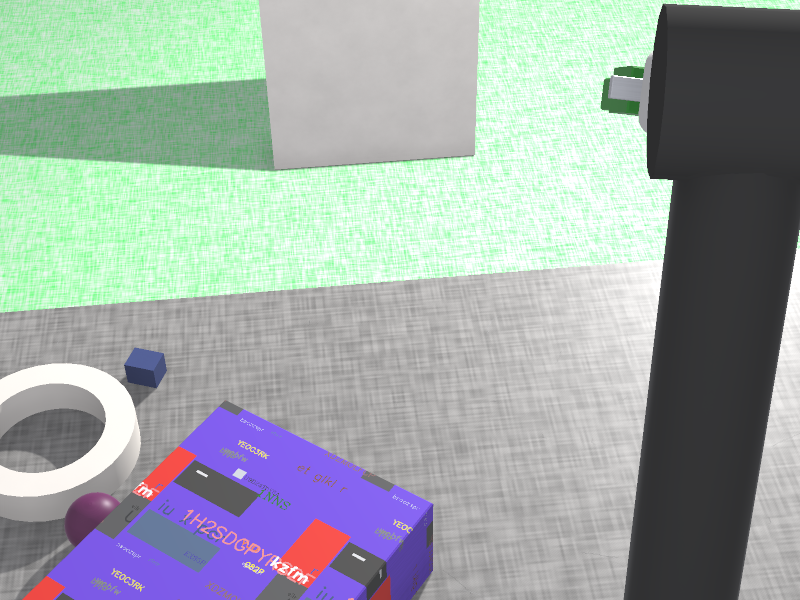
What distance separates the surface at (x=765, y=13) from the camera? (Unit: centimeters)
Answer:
Around 39.7 centimetres
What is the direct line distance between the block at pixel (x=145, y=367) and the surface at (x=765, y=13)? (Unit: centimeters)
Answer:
Around 57.7 centimetres
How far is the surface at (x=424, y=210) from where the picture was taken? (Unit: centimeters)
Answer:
Around 215.2 centimetres
